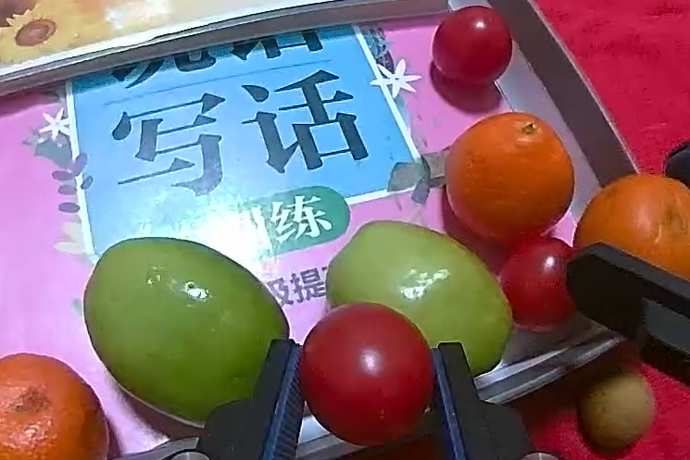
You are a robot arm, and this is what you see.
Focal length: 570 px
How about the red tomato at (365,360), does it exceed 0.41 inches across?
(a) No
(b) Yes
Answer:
b
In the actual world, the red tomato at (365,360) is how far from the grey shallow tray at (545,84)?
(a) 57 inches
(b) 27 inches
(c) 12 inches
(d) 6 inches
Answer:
d
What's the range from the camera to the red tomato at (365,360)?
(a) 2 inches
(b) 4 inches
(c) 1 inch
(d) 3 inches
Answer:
b
